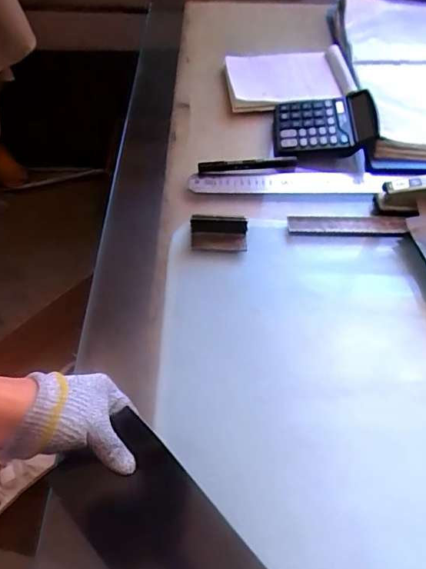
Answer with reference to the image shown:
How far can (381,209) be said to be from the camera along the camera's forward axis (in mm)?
638

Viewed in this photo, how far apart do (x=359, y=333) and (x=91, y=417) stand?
31.6cm

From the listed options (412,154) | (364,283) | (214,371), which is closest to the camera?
(214,371)

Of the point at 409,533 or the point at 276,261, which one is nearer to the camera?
the point at 409,533

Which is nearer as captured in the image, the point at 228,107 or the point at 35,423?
the point at 35,423

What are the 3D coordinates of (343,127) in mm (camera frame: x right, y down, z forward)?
(205, -248, 719)

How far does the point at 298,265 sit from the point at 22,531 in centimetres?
53.7

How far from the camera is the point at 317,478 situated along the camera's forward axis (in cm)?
44.2

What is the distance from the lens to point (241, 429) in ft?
1.490

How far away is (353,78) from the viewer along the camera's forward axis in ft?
2.735

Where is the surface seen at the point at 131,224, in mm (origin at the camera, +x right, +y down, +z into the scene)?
(-116, -85, 651)

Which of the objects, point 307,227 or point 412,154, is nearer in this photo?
point 307,227

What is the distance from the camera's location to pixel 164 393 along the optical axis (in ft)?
1.520

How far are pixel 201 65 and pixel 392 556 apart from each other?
2.814ft

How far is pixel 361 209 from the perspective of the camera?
659 mm

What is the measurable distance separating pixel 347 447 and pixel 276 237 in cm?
27.6

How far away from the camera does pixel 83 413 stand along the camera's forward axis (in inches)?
14.49

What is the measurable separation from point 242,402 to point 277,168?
0.368 m

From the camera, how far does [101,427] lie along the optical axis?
0.377m

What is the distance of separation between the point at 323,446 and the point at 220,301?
189 mm

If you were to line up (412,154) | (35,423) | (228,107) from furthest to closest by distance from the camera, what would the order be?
1. (228,107)
2. (412,154)
3. (35,423)

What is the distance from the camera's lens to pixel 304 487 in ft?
1.433

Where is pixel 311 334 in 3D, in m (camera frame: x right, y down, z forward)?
(0.112, 0.057, 0.527)
